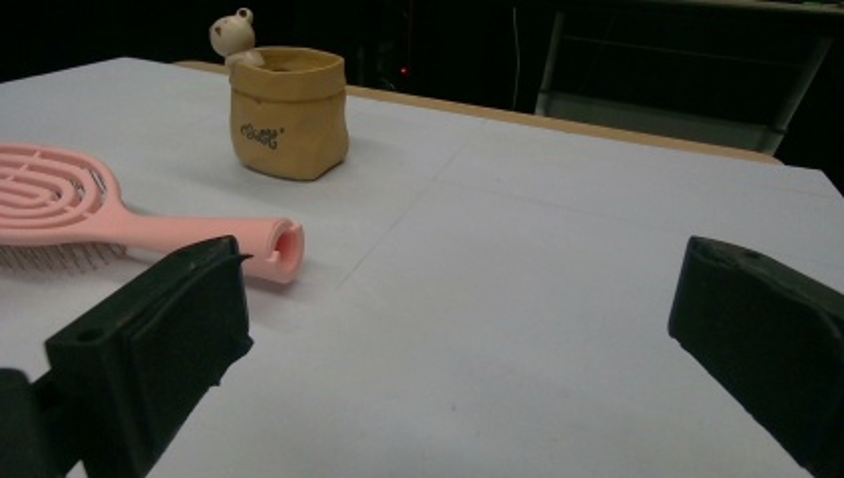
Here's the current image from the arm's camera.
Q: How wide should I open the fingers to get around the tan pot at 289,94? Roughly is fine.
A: 8 centimetres
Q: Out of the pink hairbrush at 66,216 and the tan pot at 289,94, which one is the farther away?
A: the tan pot
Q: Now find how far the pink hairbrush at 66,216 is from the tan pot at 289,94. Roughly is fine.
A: 14 centimetres
